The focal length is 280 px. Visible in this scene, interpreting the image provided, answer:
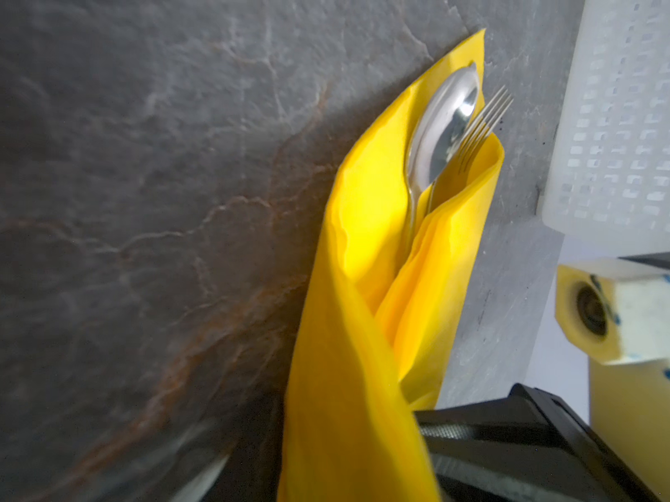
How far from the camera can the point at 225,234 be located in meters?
0.07

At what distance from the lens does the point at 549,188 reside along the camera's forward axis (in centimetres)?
28.9

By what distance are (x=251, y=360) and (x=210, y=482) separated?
0.04m

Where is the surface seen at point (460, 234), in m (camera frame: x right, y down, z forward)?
(0.055, -0.007, 0.128)

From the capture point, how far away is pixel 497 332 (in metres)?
0.31

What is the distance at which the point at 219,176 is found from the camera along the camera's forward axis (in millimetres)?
68

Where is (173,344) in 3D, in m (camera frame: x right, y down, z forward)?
(-0.041, 0.022, 0.069)

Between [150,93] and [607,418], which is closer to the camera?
[150,93]

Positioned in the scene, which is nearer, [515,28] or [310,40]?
[310,40]

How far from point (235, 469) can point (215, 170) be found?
64mm

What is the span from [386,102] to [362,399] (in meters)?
0.09

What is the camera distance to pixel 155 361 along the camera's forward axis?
6.7 centimetres

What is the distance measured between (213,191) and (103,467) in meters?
0.07

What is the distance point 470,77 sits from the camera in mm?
103

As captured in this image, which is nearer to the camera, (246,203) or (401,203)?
(246,203)

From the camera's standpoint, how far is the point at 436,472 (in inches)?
4.53

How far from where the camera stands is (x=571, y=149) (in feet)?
0.88

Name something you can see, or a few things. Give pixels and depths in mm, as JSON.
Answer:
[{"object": "utensils", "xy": [440, 130], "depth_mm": 106}]
